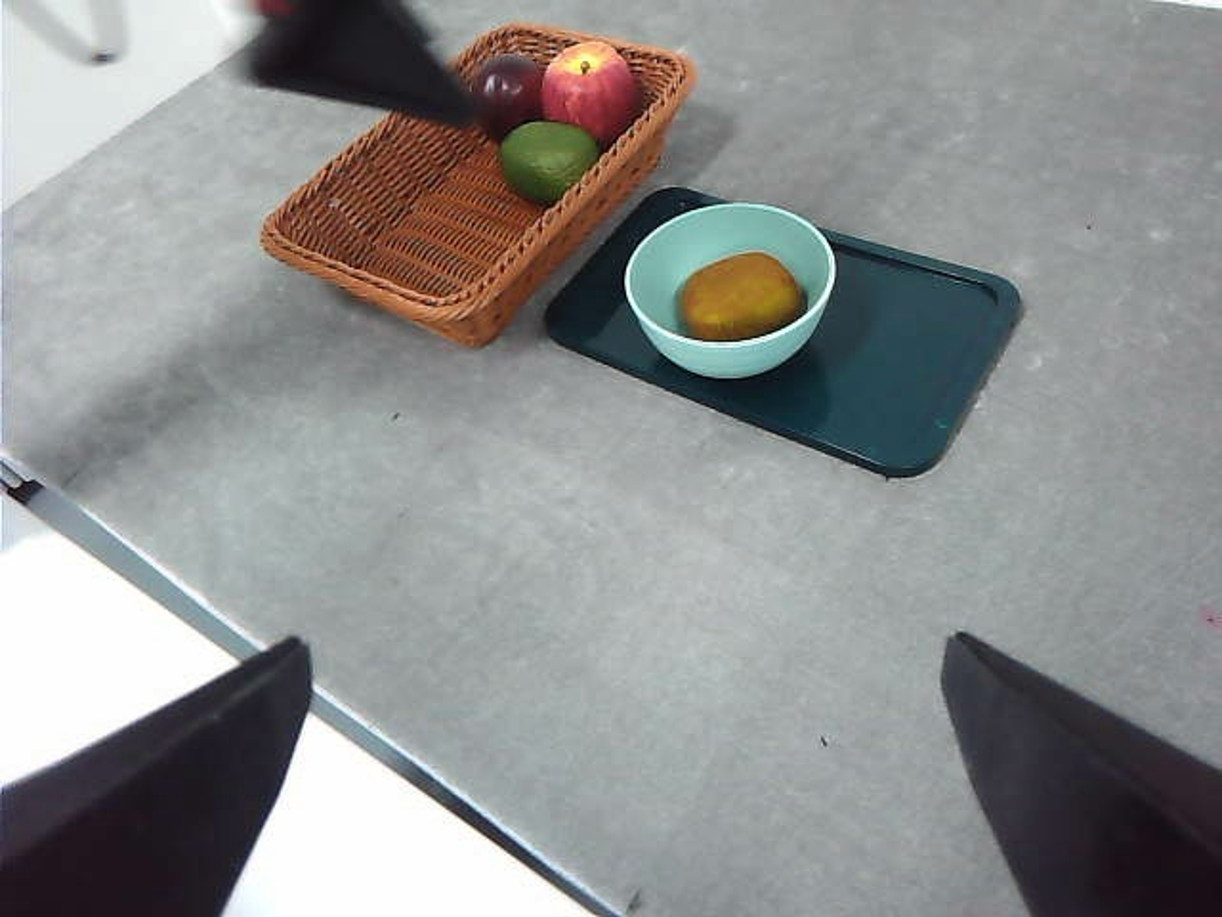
- In physical terms, which is narrower: the green fruit at pixel 545,153 or the bowl at pixel 701,237?
- The green fruit.
- Is the measured width of the red apple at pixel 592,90 below 4 cm?
- Nope.
- To bring the basket at pixel 409,220 to the bowl at pixel 701,237, is the motion to the right or to the left in the image?
- Right.
